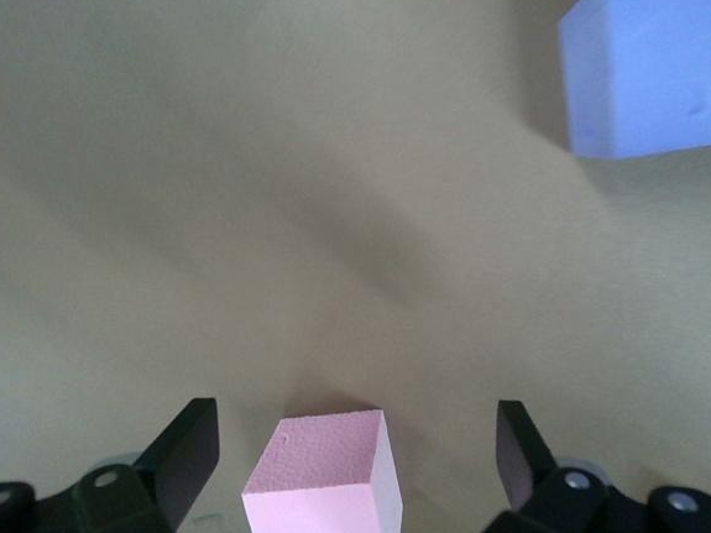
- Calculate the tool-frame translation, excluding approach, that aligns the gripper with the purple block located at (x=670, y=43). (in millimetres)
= 102 to the right, then 128 up
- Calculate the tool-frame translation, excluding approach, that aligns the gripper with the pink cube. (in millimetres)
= 18 to the left, then 45 down
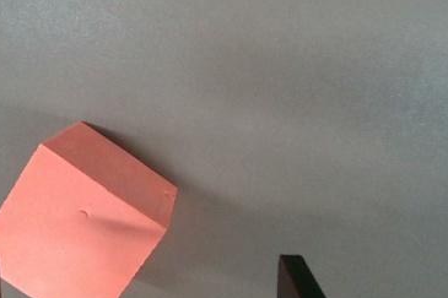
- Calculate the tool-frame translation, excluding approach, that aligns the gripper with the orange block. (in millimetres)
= 24 to the left, then 13 up
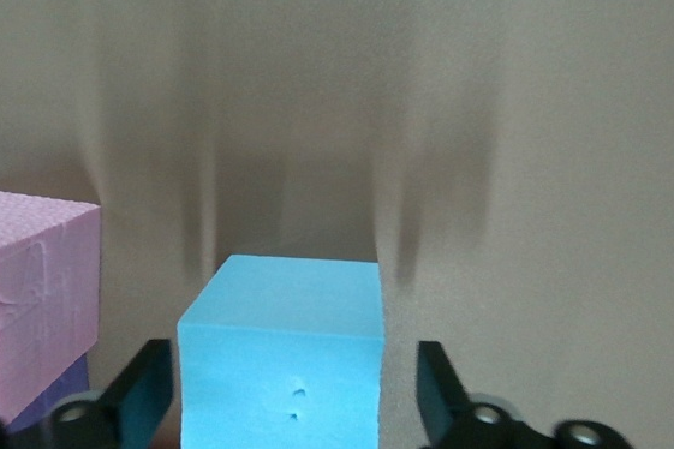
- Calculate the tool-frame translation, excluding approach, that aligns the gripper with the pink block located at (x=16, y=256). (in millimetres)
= 85 to the left, then 45 up
